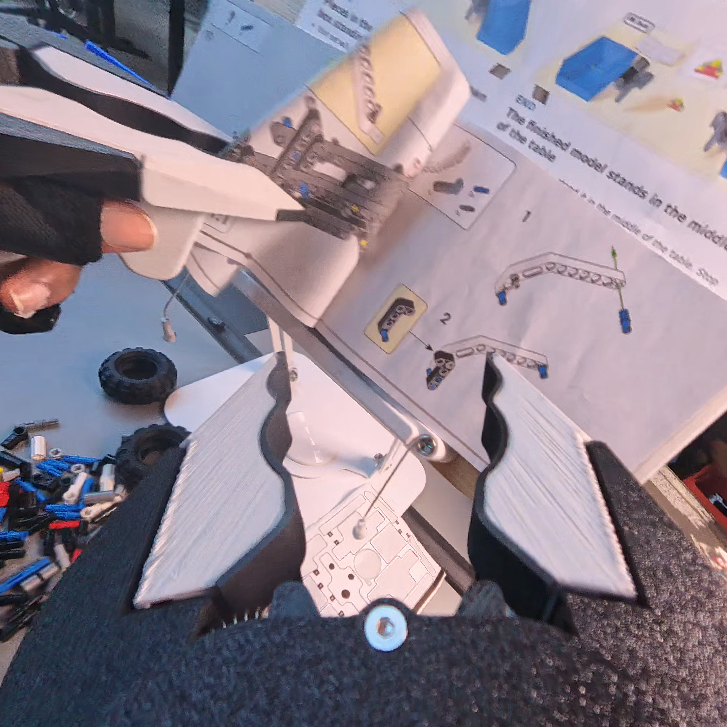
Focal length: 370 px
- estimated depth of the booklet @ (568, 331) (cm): 17
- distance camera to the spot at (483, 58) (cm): 19
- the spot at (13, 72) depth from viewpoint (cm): 15
